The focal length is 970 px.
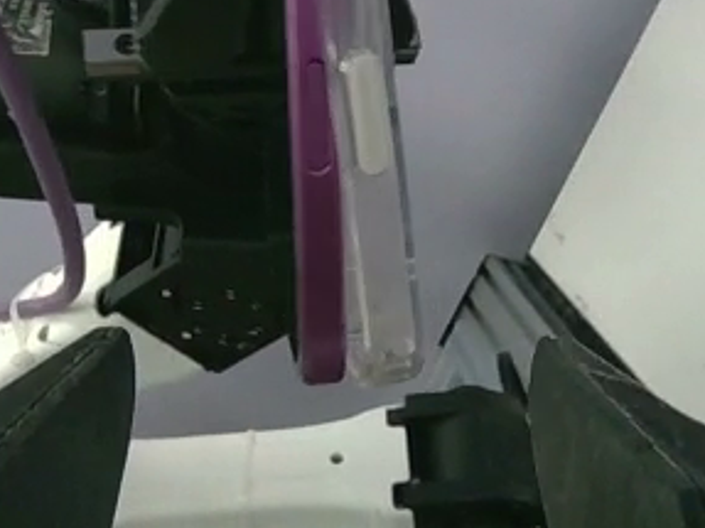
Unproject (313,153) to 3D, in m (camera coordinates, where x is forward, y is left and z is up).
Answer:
(0.150, 0.006, 0.017)

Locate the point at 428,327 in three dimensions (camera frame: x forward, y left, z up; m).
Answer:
(0.833, -0.065, -0.054)

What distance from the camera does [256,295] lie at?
358 mm

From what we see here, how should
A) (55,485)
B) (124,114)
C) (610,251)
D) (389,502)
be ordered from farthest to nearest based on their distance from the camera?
(610,251) → (389,502) → (124,114) → (55,485)

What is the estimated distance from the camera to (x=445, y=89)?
74.7cm

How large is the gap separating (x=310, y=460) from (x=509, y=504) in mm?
102

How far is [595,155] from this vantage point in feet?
2.30

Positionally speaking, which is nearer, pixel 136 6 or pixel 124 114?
pixel 136 6

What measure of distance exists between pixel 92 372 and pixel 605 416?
64mm

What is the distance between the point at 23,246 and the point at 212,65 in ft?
1.72

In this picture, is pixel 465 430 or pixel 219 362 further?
pixel 465 430

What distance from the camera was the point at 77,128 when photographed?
0.981 feet

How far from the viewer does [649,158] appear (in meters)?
0.64

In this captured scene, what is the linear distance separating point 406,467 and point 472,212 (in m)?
0.35

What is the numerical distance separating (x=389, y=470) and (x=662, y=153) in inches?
11.33

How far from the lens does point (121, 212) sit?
13.00 inches

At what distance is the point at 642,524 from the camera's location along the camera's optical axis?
0.10 m

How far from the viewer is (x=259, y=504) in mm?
488

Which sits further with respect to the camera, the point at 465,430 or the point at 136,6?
the point at 465,430

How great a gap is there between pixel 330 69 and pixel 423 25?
0.60 metres

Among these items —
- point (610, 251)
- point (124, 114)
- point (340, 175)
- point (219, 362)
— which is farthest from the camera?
point (610, 251)

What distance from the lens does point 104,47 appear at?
22.5cm

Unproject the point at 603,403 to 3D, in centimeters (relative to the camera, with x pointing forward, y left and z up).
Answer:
(11.1, -2.9, -1.6)
